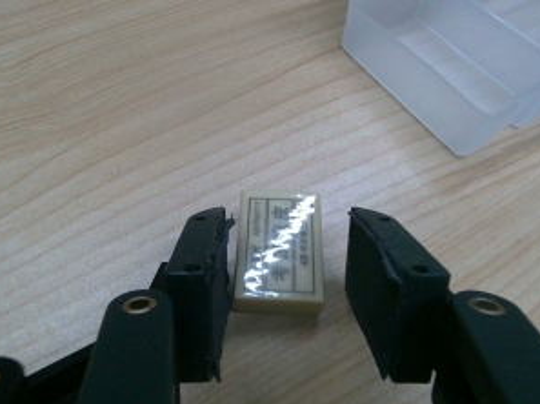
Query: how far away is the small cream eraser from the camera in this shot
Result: 95 mm
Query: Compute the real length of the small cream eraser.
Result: 31 mm
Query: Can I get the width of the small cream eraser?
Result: 19 mm
